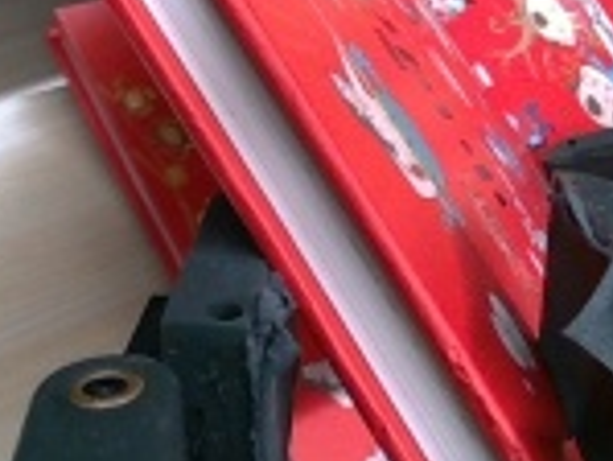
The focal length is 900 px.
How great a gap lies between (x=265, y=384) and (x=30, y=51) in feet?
0.738

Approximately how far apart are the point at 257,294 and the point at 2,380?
171 millimetres

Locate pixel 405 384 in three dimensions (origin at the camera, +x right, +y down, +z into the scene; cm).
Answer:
(1.0, 1.6, 9.0)

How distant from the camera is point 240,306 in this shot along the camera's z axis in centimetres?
8.2

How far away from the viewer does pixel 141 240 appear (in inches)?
10.57

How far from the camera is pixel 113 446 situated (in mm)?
65

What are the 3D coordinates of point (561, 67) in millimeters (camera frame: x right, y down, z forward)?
(101, -64, 348)

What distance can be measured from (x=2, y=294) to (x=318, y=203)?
0.568 ft

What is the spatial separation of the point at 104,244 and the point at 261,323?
189 millimetres

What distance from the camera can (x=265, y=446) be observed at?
0.083m

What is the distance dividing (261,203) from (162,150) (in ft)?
0.546

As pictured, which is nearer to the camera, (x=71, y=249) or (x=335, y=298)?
(x=335, y=298)

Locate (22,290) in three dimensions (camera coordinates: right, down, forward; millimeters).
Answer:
(-77, 16, 247)

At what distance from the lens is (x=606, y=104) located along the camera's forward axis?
35.1cm

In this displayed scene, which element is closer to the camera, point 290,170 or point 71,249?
point 290,170

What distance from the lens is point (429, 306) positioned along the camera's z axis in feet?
0.293

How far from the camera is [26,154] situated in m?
0.264

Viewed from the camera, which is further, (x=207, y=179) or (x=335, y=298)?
(x=207, y=179)

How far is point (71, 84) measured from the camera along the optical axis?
0.259m

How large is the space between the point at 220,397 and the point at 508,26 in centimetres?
29.2

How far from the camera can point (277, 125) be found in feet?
0.313
